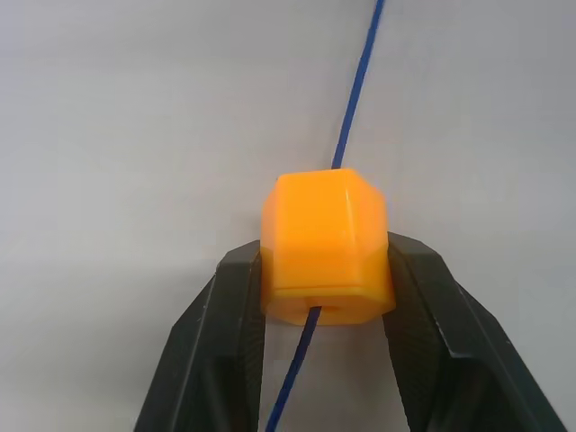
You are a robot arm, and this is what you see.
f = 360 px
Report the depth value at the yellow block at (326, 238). 7.7 cm
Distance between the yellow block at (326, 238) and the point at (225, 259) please 2.3 cm
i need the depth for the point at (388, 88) 11.9 cm
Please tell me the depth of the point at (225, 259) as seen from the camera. 7.8 cm
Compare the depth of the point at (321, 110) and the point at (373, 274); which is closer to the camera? the point at (373, 274)
